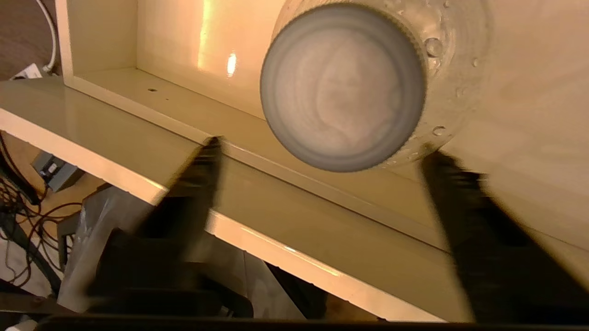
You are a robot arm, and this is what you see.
point (307,174) vs point (408,308), which is further away

Point (307,174).

I want to know how far point (574,42) is from the camera.

Approximately 17.9 centimetres.

Give me the direct distance from point (408,308) to point (307,174).

Approximately 10.5 centimetres.

